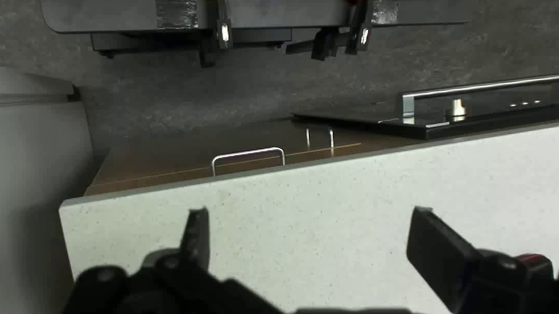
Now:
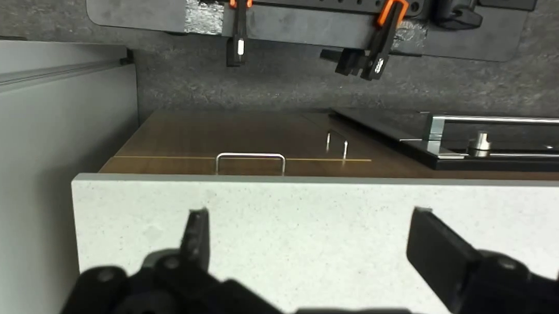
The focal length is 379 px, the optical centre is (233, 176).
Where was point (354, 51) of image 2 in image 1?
[329, 32]
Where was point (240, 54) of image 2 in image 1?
[225, 42]
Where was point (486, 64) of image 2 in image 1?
[419, 54]
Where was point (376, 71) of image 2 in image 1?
[362, 42]
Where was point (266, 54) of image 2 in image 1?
[216, 73]
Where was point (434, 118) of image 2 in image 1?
[404, 97]
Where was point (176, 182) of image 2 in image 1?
[183, 187]
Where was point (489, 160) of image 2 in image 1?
[471, 122]
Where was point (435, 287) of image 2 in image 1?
on the gripper
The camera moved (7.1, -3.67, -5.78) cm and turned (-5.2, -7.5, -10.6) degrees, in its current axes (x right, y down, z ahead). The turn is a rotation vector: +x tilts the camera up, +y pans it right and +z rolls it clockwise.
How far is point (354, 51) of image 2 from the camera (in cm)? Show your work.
Match in image 1: (329, 32)
Lens distortion: small
Without the rotation = (329, 32) rotated by (5.2, 7.5, 10.6) degrees = (420, 10)
Parallax in x = 420 - 354 = 66 px
Pixels from centre = 420 - 233 = 187 px
Depth = (focal length * move right - pixels from centre * move ahead) / parallax = (379 * 7.1 - 187 * (-5.78)) / 66 = (2690.9 - (-1080.86)) / 66 = 3771.76 / 66 = 57.1 cm
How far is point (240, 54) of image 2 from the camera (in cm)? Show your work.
Match in image 1: (225, 42)
Lens distortion: small
Without the rotation = (225, 42) rotated by (5.2, 7.5, 10.6) degrees = (305, 6)
Parallax in x = 305 - 240 = 65 px
Pixels from centre = 305 - 233 = 72 px
Depth = (focal length * move right - pixels from centre * move ahead) / parallax = (379 * 7.1 - 72 * (-5.78)) / 65 = (2690.9 - (-416.16)) / 65 = 3107.06 / 65 = 47.8 cm
